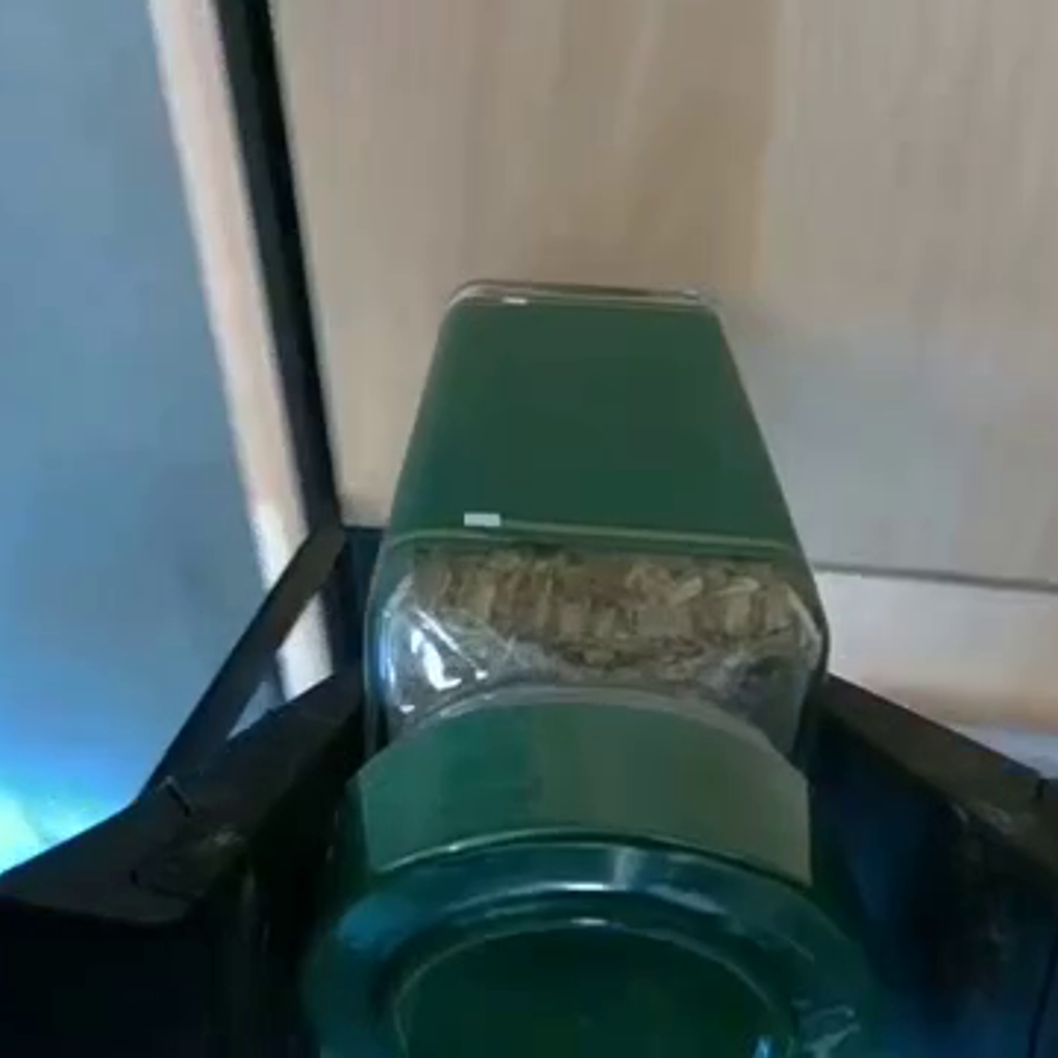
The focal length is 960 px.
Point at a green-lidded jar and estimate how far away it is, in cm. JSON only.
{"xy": [592, 909], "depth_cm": 6.3}
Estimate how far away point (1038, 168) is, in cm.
12.5
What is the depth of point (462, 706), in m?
0.078
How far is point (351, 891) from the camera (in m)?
0.065
